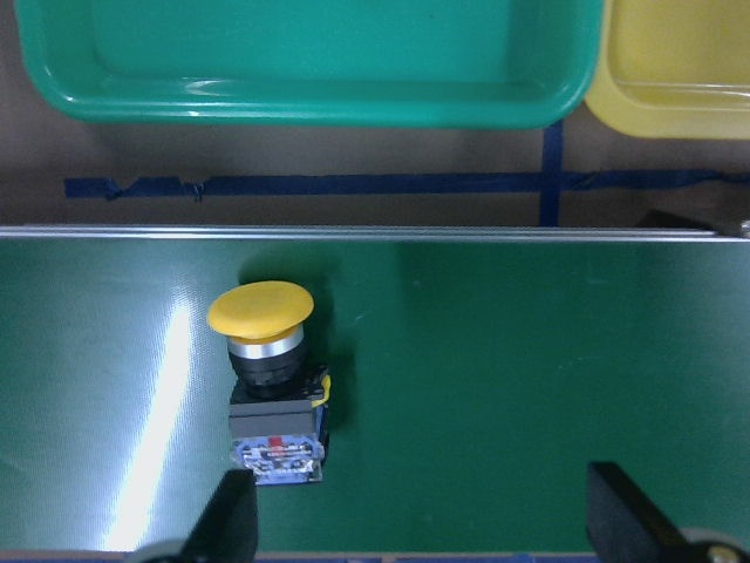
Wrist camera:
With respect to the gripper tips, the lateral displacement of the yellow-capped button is 5.8 cm left.
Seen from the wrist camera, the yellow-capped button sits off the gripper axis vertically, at 4.2 cm up.
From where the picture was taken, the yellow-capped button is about 20.2 cm away.
